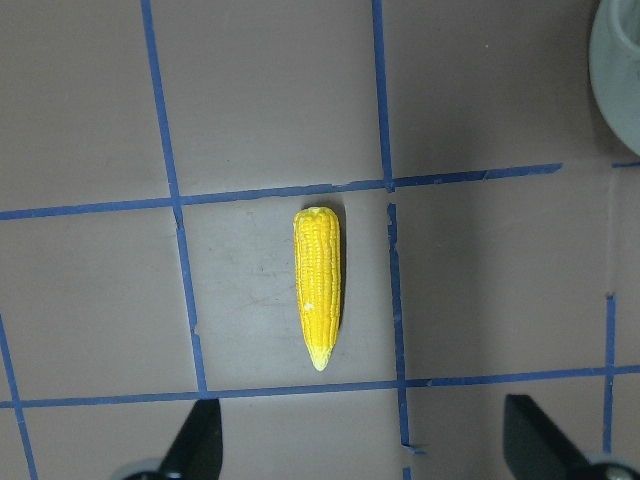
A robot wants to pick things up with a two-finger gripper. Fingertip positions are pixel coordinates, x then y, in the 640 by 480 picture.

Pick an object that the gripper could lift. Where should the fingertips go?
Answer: [[289, 288], [349, 287]]

